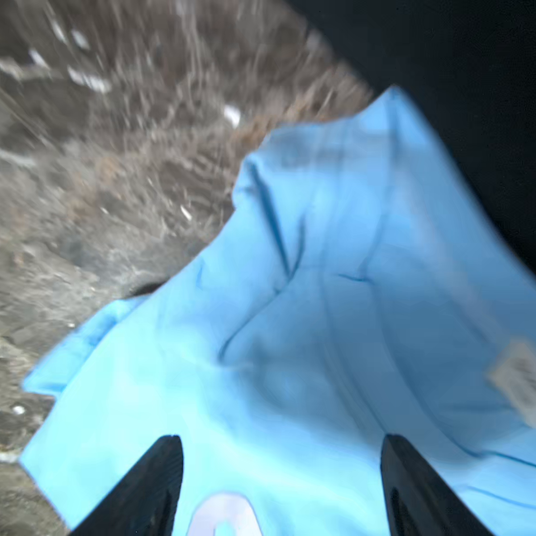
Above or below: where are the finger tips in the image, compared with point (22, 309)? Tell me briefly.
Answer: The finger tips appear below point (22, 309) in the image.
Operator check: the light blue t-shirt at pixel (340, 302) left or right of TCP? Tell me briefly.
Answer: Right, as far as I can tell.
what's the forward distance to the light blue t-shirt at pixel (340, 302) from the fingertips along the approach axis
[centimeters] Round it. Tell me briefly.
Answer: Still 4cm.
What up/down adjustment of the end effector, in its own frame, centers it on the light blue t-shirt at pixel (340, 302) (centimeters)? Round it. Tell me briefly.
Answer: Should be 2cm up.
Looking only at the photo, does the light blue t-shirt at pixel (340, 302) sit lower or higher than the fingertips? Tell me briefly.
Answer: The light blue t-shirt at pixel (340, 302) is higher in the photo.
